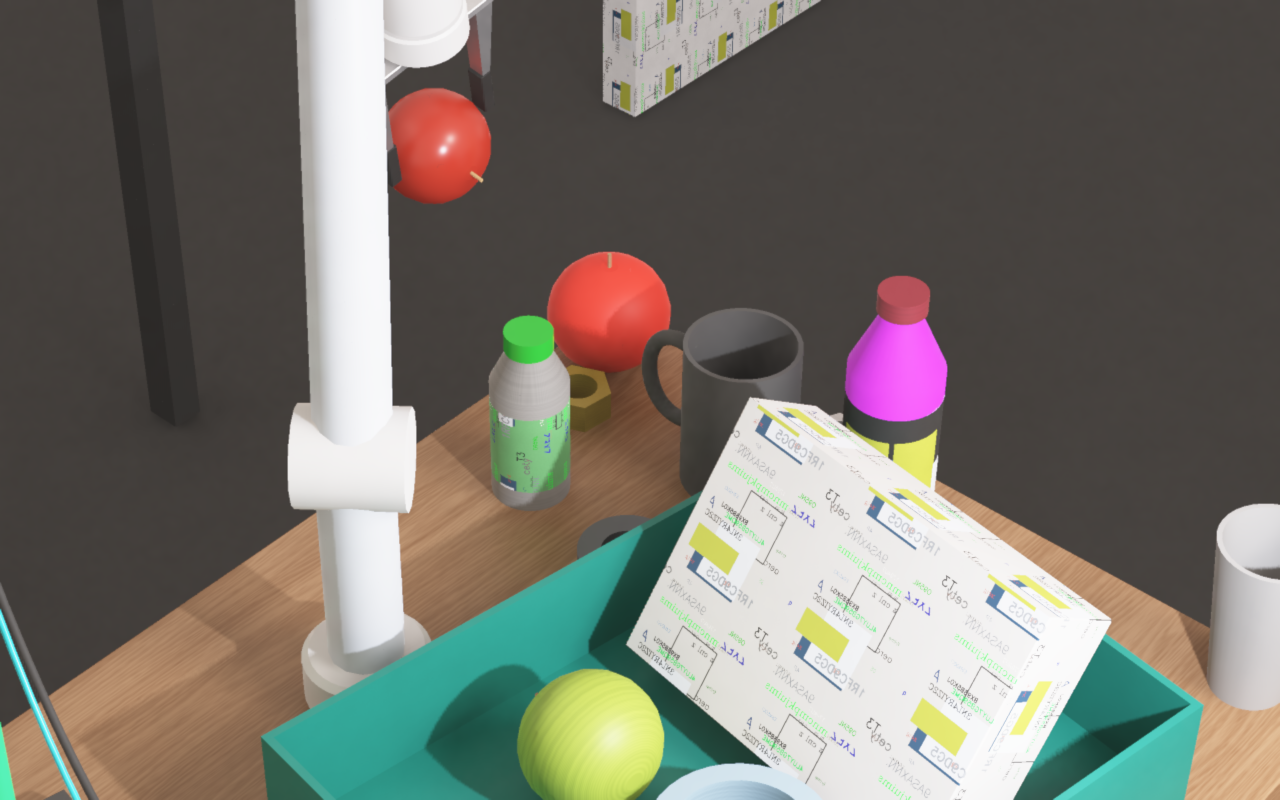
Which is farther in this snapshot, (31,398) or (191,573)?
(31,398)

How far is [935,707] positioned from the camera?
55.36 inches

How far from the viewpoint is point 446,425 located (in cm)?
174.3

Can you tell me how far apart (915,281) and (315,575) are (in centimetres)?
39.8

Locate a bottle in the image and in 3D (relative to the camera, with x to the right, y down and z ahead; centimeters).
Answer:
[529,418], at (-6.6, 1.1, 163.4)

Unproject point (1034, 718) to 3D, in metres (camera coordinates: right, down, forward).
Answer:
(0.204, 0.165, 1.412)

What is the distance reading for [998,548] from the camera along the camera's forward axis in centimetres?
144.3

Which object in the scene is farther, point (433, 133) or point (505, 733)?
point (433, 133)

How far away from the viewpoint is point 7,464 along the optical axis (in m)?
2.94

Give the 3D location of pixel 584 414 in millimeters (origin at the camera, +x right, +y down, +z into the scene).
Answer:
(-35, 9, 1730)

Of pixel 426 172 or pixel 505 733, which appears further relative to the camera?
pixel 426 172

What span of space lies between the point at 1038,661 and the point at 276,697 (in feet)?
1.46

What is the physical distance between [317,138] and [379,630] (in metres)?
0.30

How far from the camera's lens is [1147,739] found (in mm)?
1436

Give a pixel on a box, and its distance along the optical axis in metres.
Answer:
(861, 621), 1.440 metres

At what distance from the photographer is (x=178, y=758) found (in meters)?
1.52

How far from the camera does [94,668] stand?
157.2 cm

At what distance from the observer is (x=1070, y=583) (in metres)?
1.64

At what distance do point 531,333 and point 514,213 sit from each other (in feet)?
5.58
